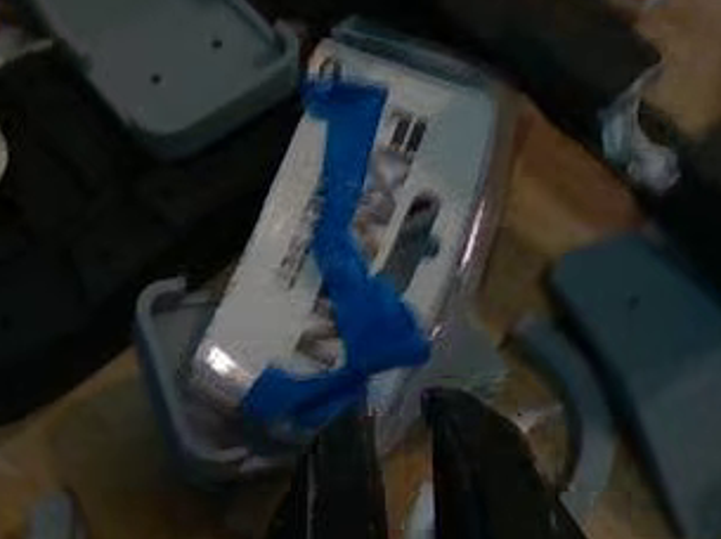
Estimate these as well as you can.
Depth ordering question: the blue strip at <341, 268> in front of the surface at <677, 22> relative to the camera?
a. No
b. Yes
b. Yes

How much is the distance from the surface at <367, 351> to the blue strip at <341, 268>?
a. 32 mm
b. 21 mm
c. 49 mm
b. 21 mm

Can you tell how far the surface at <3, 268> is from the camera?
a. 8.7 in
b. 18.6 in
a. 8.7 in

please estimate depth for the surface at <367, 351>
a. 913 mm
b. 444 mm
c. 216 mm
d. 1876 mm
c. 216 mm

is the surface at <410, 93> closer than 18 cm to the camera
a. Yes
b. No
b. No

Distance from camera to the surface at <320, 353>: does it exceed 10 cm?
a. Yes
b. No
a. Yes

